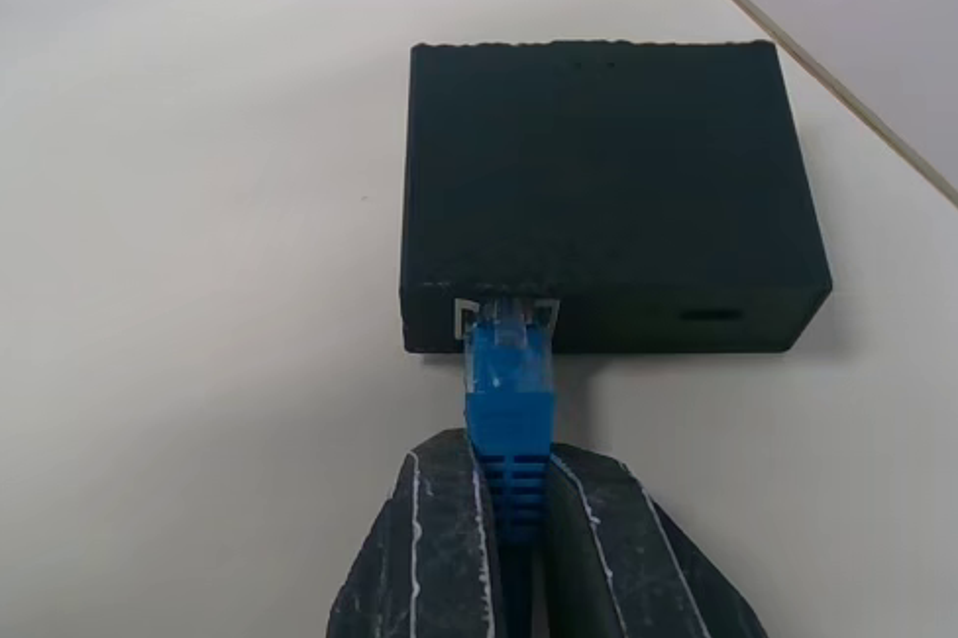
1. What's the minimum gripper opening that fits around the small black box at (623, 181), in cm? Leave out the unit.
5.3
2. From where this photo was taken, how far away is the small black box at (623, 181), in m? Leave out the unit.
0.101
